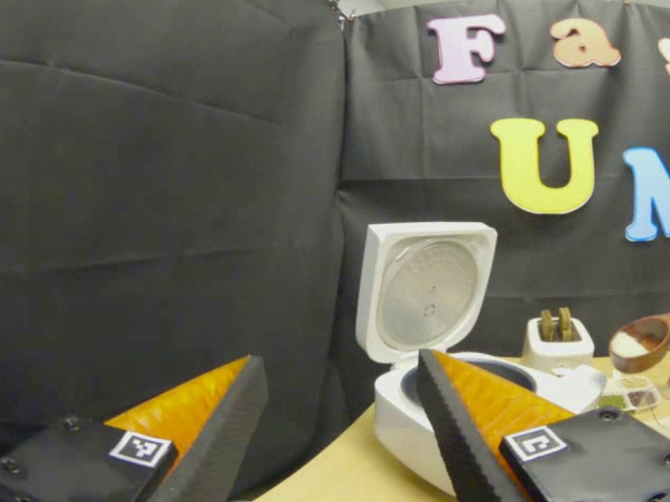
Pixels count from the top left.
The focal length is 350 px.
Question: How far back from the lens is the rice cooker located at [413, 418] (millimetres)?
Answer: 404 millimetres

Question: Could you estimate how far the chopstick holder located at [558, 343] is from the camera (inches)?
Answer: 22.9 inches

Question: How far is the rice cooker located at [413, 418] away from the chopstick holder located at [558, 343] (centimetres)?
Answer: 39.7 centimetres

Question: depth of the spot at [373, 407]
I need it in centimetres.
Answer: 64.3 centimetres

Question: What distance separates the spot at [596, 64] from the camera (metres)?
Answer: 0.732 metres

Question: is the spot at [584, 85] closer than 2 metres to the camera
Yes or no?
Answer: yes

